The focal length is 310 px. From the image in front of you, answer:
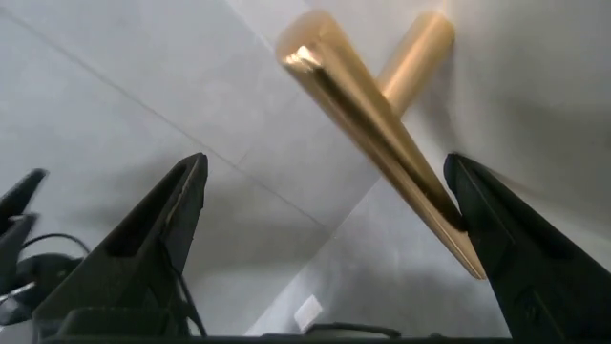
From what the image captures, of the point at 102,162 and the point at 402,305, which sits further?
the point at 402,305

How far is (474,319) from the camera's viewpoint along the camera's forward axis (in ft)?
1.989

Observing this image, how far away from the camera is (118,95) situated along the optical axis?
459 mm

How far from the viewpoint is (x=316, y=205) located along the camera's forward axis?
29.64 inches

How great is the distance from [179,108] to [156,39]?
10.6 centimetres

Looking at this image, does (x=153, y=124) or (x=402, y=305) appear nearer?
(x=153, y=124)

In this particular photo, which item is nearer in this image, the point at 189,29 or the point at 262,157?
the point at 189,29

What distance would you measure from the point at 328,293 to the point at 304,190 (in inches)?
12.17

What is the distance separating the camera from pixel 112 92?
1.491ft

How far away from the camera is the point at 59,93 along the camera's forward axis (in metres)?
0.428

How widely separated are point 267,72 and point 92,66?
10.06 inches

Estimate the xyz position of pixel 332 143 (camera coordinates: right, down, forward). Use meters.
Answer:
(0.057, -0.061, 0.676)

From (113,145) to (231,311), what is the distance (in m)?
0.541

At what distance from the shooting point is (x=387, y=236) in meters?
0.807

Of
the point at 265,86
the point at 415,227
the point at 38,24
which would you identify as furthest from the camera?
the point at 415,227

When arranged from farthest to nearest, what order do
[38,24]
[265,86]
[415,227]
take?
[415,227] > [265,86] > [38,24]

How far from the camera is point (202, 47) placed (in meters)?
0.474

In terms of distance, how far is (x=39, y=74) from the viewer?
40.9 centimetres

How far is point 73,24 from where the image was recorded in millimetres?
397

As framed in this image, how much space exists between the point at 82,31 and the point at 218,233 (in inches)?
16.87

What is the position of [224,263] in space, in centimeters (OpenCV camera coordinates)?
(-18.9, 21.2, 72.6)

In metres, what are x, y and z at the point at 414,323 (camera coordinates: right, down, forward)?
(0.232, 0.324, 0.667)

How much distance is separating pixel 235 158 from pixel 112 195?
0.718ft
